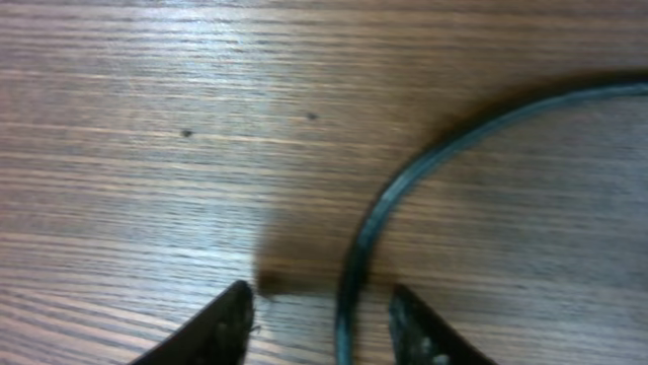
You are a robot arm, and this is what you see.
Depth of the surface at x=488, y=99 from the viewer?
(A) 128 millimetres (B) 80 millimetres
(B) 80 millimetres
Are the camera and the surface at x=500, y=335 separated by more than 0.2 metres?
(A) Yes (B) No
(B) No
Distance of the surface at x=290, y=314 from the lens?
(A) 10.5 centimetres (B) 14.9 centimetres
(A) 10.5 centimetres
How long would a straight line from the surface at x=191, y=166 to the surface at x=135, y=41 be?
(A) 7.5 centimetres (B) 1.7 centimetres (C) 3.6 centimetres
(C) 3.6 centimetres
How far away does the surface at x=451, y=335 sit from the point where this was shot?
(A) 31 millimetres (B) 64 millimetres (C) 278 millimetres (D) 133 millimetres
(B) 64 millimetres
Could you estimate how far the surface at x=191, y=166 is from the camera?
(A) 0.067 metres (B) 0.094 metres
(B) 0.094 metres
